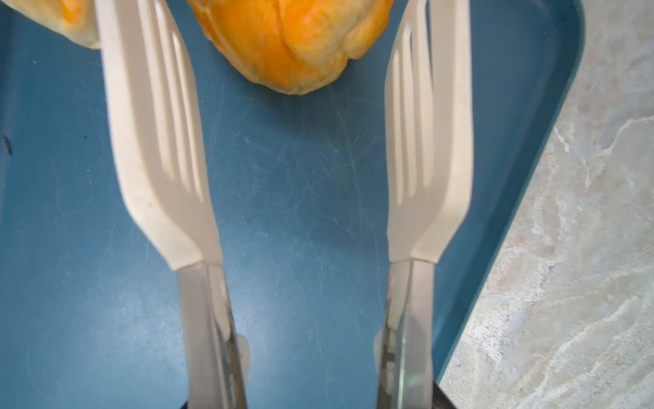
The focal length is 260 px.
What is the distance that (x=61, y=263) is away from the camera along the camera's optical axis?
0.131 metres

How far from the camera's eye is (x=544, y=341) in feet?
0.624

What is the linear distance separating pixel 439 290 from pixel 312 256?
83 mm

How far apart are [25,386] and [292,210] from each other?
182 millimetres

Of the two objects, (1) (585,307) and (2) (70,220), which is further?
(1) (585,307)

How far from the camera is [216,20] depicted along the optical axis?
9.2cm

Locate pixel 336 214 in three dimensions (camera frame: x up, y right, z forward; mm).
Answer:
(-6, 5, 150)

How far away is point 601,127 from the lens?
0.173 m

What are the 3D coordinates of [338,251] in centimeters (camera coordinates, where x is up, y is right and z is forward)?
(-2.6, 0.6, 15.3)

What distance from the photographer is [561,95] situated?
0.497 feet

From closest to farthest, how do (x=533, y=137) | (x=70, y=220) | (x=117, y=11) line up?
1. (x=117, y=11)
2. (x=70, y=220)
3. (x=533, y=137)

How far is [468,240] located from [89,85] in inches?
8.56

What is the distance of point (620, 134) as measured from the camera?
0.176 meters

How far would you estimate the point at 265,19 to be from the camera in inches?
3.42

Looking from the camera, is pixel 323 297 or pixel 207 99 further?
pixel 323 297

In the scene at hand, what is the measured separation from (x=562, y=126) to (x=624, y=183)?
2.29 inches

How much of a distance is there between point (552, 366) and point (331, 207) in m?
0.199

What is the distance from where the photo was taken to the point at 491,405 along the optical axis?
0.192 meters

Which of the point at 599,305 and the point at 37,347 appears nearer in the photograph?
the point at 37,347

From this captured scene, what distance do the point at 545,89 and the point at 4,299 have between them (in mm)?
316

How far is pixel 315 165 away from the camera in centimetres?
14.5

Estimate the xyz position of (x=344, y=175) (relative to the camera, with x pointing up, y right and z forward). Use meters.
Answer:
(0.014, 0.009, 0.148)

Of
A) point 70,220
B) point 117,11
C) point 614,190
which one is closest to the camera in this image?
point 117,11
